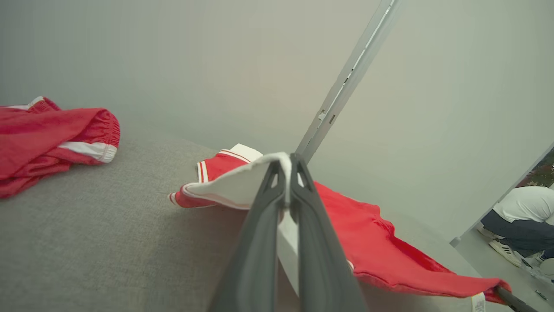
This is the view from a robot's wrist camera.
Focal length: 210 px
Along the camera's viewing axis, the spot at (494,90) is 77 cm out.
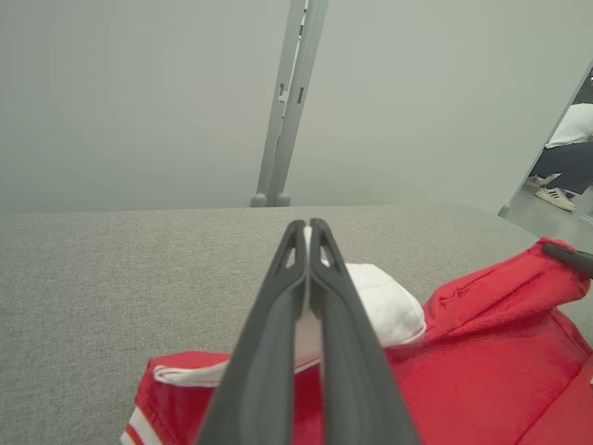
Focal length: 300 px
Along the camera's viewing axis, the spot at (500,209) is 126 cm out.
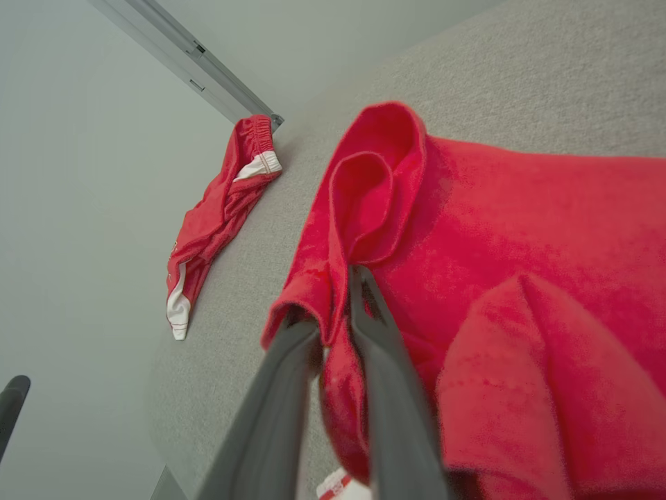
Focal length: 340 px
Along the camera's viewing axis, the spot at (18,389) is 16 cm out.
